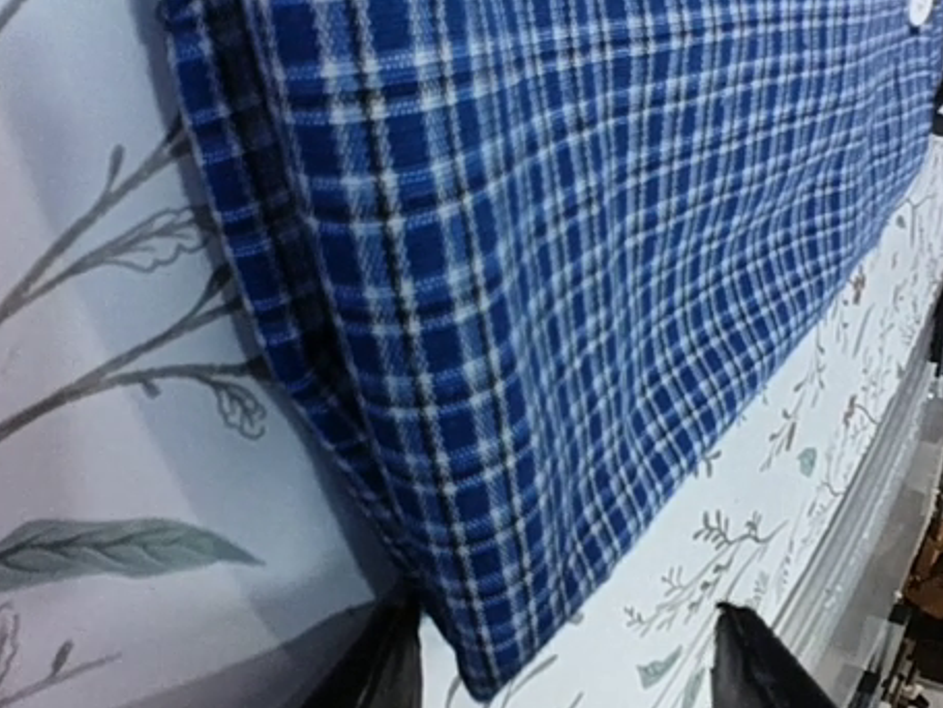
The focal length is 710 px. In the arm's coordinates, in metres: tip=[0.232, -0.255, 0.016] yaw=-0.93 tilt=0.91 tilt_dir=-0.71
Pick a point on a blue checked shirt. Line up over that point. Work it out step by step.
Blue checked shirt: at (569, 166)
Going straight down, the gripper lands at: (469, 583)
Error right in the image ≈ 0.005 m
Error up in the image ≈ 0.066 m
Image right, in the arm's axes = (cos(yaw), sin(yaw)) = (cos(-0.93), sin(-0.93)) = (0.598, -0.802)
Image up, in the arm's axes = (-sin(yaw), cos(yaw)) = (0.802, 0.598)
Move = error right × image right + error up × image up = 0.005 × (0.598, -0.802) + 0.066 × (0.802, 0.598) = (0.056, 0.035) m
Target = tip + move = (0.232, -0.255) + (0.056, 0.035) = (0.288, -0.220) m
Length of the move = √(0.056² + 0.035²) = 0.066 m
Lined up before the move (within 0.02 m)? 0.066 ≥ 0.02, so no
